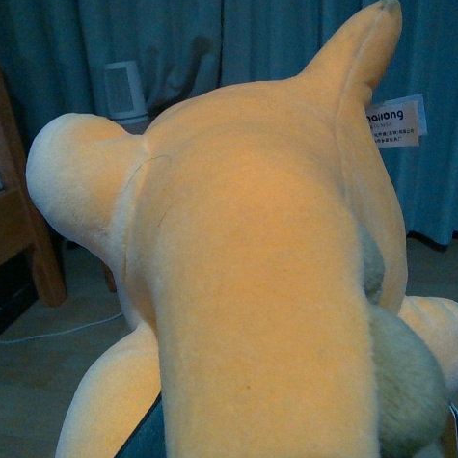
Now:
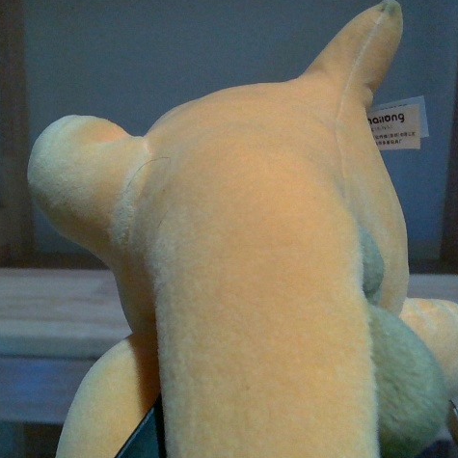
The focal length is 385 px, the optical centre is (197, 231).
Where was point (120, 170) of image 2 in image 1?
moved
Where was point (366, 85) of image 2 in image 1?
moved
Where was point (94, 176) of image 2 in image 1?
moved
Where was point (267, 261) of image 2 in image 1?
moved
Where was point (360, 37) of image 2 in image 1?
moved
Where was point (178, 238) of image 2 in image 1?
moved
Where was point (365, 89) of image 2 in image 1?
moved
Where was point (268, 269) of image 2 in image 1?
moved
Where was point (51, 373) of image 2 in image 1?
out of view
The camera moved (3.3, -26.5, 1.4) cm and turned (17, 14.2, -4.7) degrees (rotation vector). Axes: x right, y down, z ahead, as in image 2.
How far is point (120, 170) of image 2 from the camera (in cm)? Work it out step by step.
Match in image 1: it moved, so can't triangulate
Depth ~ 11.4 cm
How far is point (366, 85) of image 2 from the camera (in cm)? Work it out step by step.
Match in image 1: it moved, so can't triangulate
Depth ~ 17.2 cm
